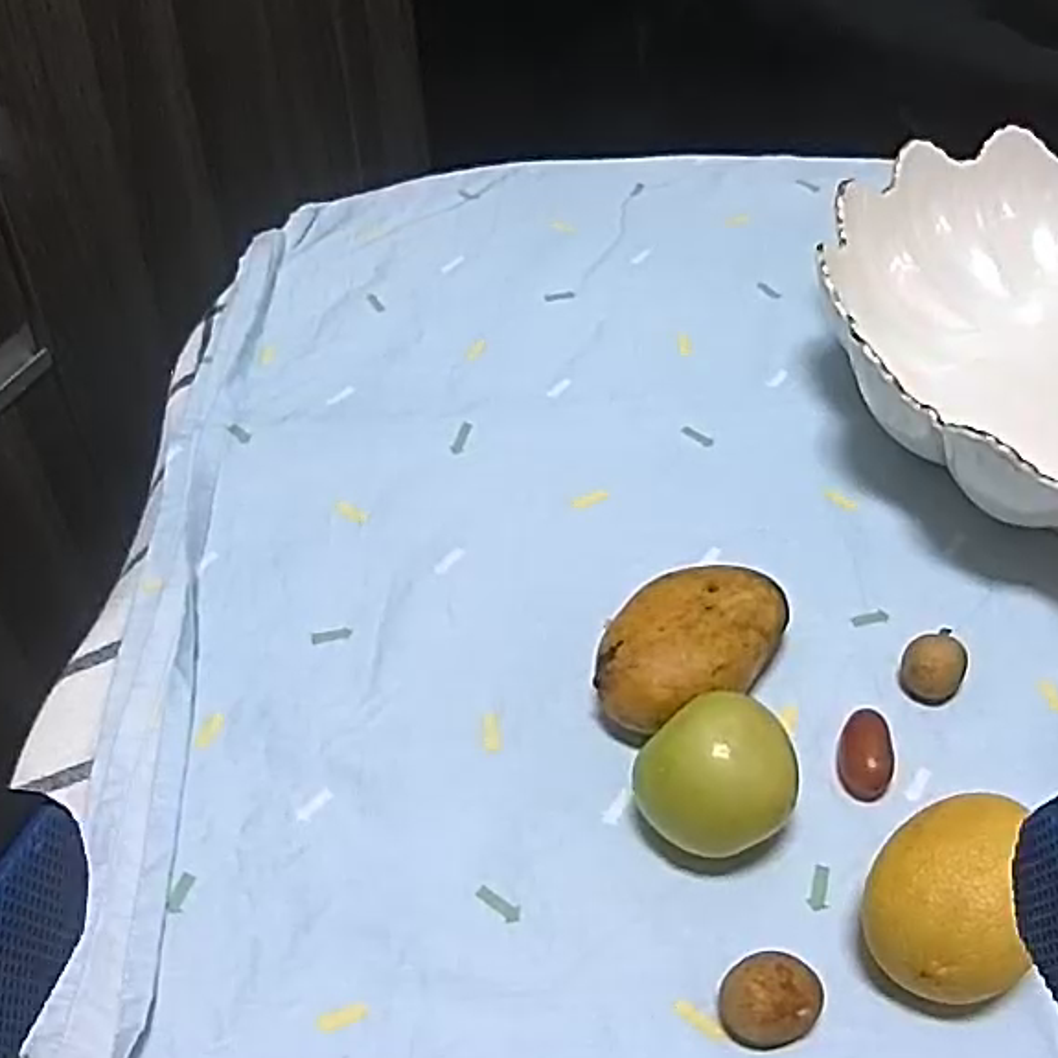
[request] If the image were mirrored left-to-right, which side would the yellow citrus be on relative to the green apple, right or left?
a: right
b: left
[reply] b: left
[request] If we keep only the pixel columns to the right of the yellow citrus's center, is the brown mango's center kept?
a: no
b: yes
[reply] a: no
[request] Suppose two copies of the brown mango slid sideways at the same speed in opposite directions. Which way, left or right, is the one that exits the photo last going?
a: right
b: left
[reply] b: left
